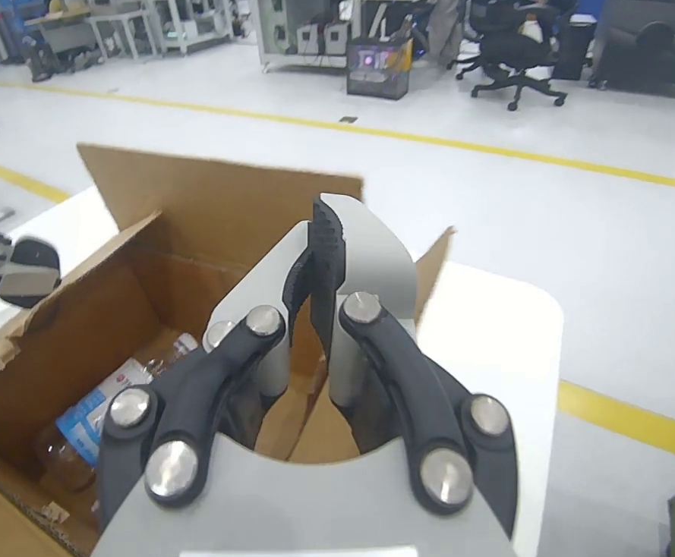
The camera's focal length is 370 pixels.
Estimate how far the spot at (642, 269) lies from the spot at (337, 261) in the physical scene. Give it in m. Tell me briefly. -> I'd say 1.8 metres.
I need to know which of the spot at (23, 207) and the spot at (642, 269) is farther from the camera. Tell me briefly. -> The spot at (23, 207) is the farther one.
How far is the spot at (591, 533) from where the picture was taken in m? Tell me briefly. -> Around 0.9 metres.
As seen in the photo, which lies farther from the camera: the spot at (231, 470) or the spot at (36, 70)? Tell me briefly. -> The spot at (36, 70) is farther.
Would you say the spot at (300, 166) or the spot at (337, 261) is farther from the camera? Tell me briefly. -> Farther: the spot at (300, 166)
